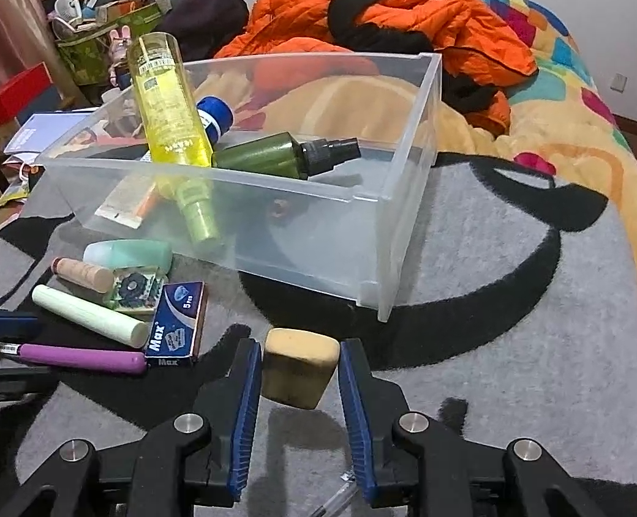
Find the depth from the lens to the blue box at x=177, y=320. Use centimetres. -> ~18.9 cm
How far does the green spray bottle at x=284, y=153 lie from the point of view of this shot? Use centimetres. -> ~21.8 cm
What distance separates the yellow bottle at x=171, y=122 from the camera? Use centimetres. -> ~23.4 cm
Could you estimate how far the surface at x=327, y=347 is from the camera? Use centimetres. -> ~12.1 cm
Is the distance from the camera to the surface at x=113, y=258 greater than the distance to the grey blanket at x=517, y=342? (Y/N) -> Y
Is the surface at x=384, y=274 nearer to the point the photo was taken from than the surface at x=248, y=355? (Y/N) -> N
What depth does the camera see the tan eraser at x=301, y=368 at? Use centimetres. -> ~12.0 cm
